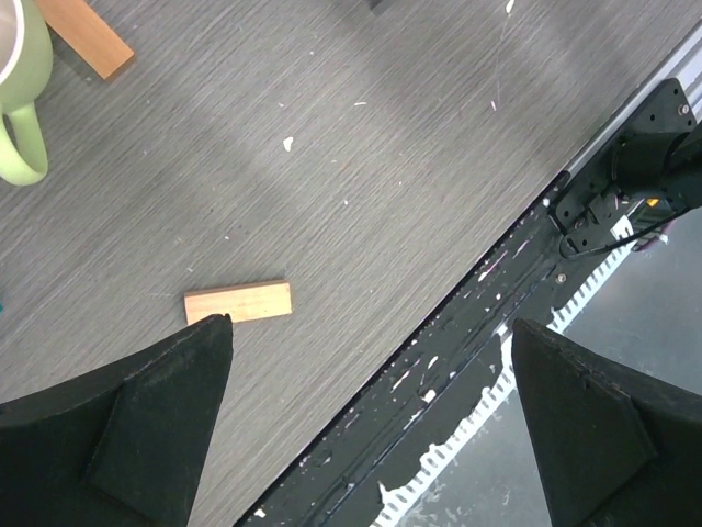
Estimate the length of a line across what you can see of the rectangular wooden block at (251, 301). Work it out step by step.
True size ≈ 7.4 cm
Edge pixels: (185, 311), (289, 296)
Size in the image = √((289 - 185)² + (311 - 296)²) = 105 px
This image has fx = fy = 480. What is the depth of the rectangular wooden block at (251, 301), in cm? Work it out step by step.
Depth = focal length × true size / size in the image = 480 × 7.4 / 105 = 33.8 cm
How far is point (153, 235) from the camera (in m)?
0.328
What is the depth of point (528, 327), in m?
0.133
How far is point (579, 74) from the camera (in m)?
0.442
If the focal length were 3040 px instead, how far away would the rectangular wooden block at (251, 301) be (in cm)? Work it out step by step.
Depth = focal length × true size / size in the image = 3040 × 7.4 / 105 = 214.2 cm
